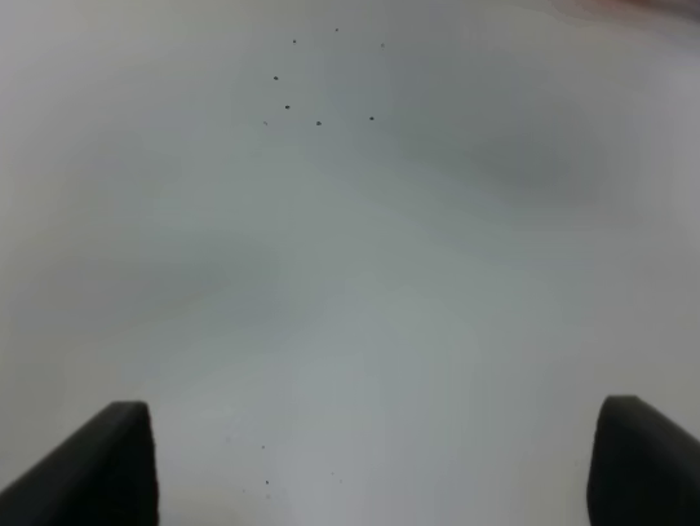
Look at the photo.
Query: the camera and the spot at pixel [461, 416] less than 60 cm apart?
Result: Yes
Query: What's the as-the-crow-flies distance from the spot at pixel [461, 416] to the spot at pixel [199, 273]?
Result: 13.4 cm
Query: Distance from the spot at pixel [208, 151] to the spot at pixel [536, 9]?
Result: 18.9 cm
